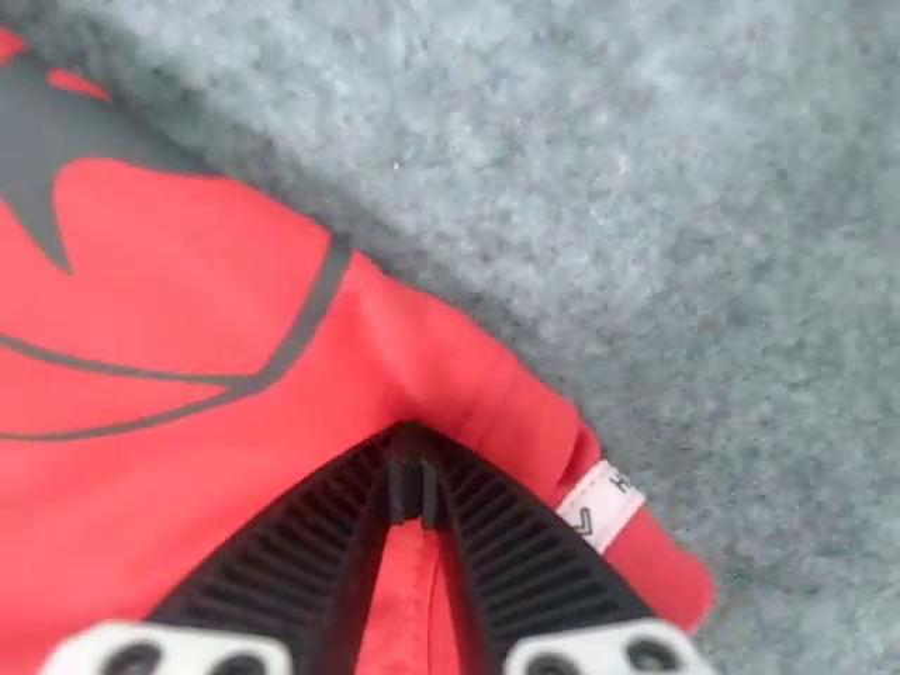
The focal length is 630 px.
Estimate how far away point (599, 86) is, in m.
0.10
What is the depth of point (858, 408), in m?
0.13
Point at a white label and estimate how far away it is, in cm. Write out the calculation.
Position in the image: (603, 504)
Opposite edges: (576, 484), (625, 525)
Apparent size = √((625 - 576)² + (525 - 484)²) = 64 px
Actual size ≈ 1.1 cm
Distance = focal length · actual size / apparent size = 630 · 1.1 / 64 = 10.8 cm
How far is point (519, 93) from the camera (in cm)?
10.4
